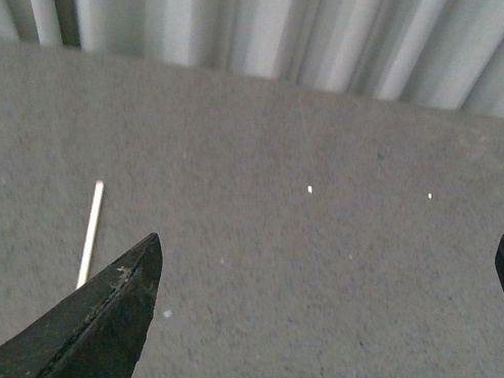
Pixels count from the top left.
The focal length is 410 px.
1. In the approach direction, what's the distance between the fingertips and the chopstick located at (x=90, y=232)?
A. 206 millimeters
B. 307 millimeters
A
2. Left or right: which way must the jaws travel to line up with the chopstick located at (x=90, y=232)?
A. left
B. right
A
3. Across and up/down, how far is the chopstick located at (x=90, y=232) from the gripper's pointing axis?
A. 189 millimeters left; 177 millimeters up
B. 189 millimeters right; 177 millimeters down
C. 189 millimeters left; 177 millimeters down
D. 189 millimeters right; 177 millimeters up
C
